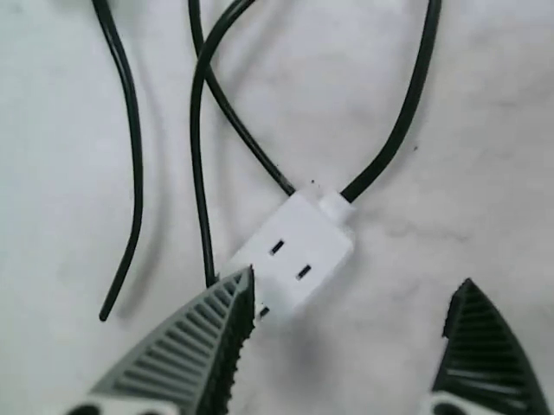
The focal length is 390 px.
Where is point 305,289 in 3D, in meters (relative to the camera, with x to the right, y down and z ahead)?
(0.009, 0.027, 0.131)

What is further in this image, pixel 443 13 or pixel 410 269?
pixel 410 269

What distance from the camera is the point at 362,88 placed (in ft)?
0.424

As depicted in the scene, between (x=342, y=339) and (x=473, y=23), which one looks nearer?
(x=473, y=23)

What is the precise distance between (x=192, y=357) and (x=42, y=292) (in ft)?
0.439

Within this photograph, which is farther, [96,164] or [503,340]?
[96,164]

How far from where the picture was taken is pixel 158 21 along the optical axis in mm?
135

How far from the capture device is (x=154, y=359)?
0.086m

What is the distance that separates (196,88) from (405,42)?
69mm

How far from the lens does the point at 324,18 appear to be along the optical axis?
12.6cm

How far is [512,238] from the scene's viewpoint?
0.133 m

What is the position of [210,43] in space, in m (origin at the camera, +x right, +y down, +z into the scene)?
(-0.021, -0.052, 0.124)

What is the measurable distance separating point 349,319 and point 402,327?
2.0 centimetres

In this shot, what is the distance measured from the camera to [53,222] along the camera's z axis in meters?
0.172

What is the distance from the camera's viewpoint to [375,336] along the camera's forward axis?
6.07 inches

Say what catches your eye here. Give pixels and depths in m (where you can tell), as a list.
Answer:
- black cord [390, 147]
- outlet socket [299, 252]: 0.131 m
- table [484, 130]: 0.126 m

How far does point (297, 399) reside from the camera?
171 millimetres

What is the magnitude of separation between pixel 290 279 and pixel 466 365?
6.0cm
